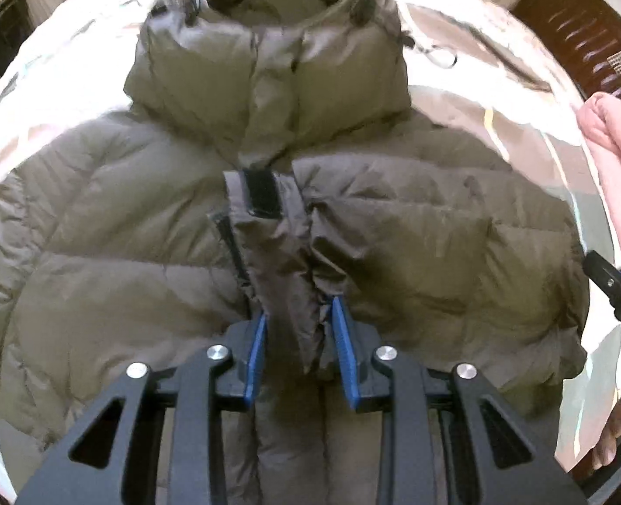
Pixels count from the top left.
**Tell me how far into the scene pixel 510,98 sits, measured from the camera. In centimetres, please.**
~31.5 centimeters.

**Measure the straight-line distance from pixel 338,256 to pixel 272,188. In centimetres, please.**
~4.2 centimeters.

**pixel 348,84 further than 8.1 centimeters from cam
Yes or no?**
Yes.

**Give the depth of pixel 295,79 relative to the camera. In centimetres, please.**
~15.3 centimeters.

